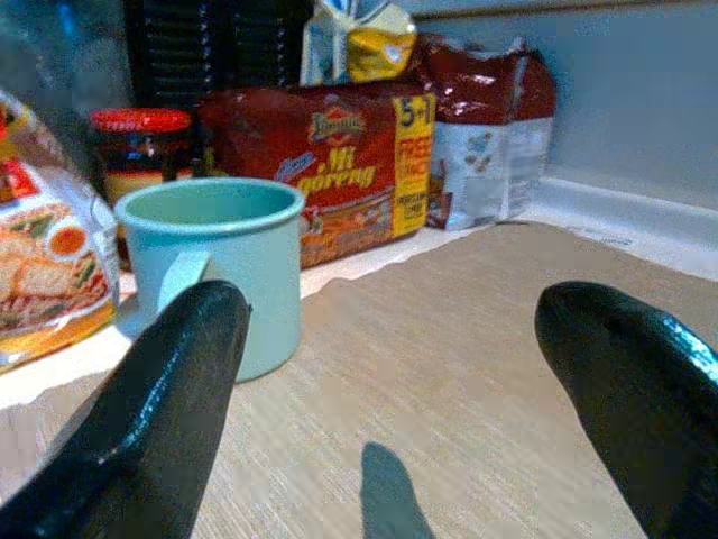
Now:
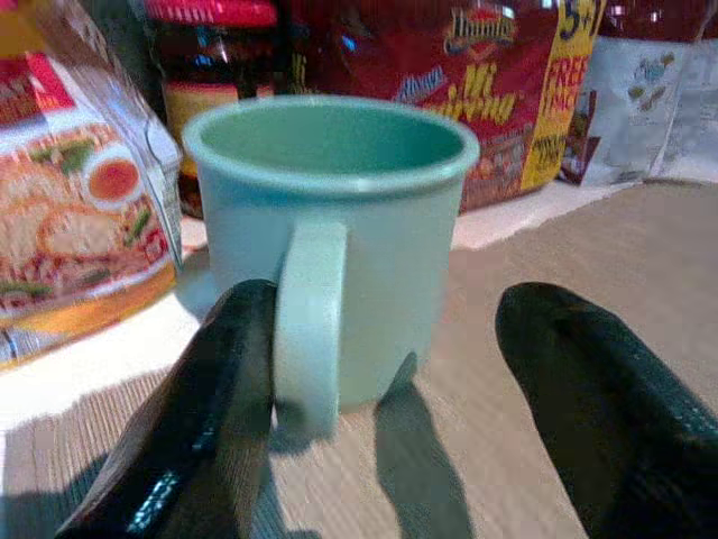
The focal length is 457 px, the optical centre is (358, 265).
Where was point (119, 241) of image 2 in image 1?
[72, 284]
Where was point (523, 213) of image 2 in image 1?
[394, 253]
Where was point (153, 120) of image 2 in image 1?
[96, 199]
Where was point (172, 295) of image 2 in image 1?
[112, 326]
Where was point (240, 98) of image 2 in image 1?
[164, 180]
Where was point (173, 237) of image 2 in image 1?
[112, 282]
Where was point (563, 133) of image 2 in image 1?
[421, 191]
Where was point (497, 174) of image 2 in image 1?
[371, 224]
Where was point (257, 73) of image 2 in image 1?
[177, 162]
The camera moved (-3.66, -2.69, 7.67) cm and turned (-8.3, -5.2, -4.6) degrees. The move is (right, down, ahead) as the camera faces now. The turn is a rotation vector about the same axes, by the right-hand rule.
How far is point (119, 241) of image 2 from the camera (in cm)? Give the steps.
Same point in image 1: (72, 284)
Lens distortion: small
Corrected for the turn = (72, 284) rotated by (8.3, 5.2, 4.6) degrees = (127, 198)
Disparity in y = 198 - 241 = -43 px
Pixels from centre = 198 - 265 = -67 px
Depth = (focal length · move down - pixels from centre · move ahead) / disparity = (457 · (-2.69) - (-67) · 7.67) / (-43) = (-1229.33 - (-513.89)) / (-43) = -715.44 / (-43) = 16.6 cm
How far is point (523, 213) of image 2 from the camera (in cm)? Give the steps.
Same point in image 1: (394, 253)
Lens distortion: small
Corrected for the turn = (394, 253) rotated by (8.3, 5.2, 4.6) degrees = (441, 190)
Disparity in x = 441 - 523 = -82 px
Pixels from centre = 441 - 358 = 83 px
Depth = (focal length · move right - pixels from centre · move ahead) / disparity = (457 · (-3.66) - 83 · 7.67) / (-82) = (-1672.62 - 636.61) / (-82) = -2309.23 / (-82) = 28.2 cm
